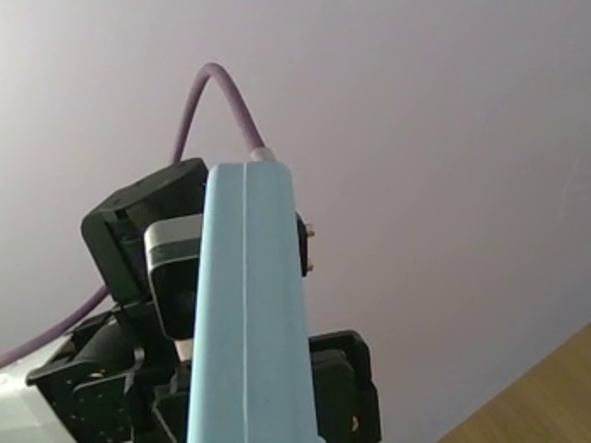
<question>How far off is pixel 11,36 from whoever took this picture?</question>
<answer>27.7 inches</answer>
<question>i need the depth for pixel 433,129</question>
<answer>29.5 inches</answer>
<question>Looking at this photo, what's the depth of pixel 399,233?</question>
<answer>30.2 inches</answer>
